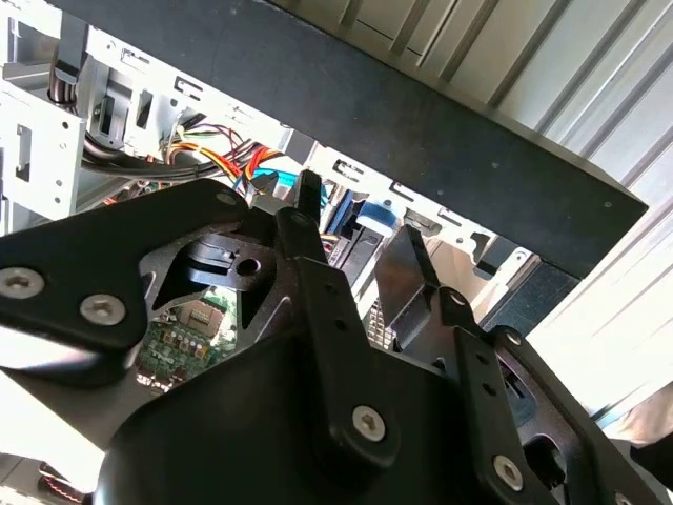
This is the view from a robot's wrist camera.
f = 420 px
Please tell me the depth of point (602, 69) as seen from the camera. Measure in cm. 27.8 cm
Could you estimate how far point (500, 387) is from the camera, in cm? 8.8 cm
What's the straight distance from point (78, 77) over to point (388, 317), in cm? 15.6 cm
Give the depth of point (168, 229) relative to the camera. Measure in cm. 8.7 cm
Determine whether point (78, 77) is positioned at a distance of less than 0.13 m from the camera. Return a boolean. false
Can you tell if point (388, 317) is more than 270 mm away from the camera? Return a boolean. false
